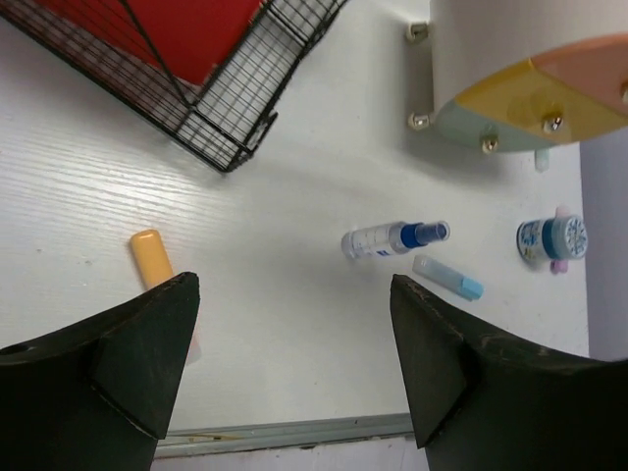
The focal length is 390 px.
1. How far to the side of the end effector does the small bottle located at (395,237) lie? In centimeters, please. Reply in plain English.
The side offset from the fingertips to the small bottle located at (395,237) works out to 8.7 centimeters right.
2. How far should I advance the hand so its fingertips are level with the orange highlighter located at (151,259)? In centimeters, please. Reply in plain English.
Along the gripper's pointing direction, the orange highlighter located at (151,259) lies ahead of the fingertips by 10.4 centimeters.
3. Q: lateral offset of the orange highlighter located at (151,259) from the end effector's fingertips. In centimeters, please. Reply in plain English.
With respect to the gripper tips, the lateral displacement of the orange highlighter located at (151,259) is 12.3 centimeters left.
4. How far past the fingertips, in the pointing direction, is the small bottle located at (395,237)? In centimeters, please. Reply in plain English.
Measured along the approach axis, the fingertips are short of the small bottle located at (395,237) by 14.6 centimeters.
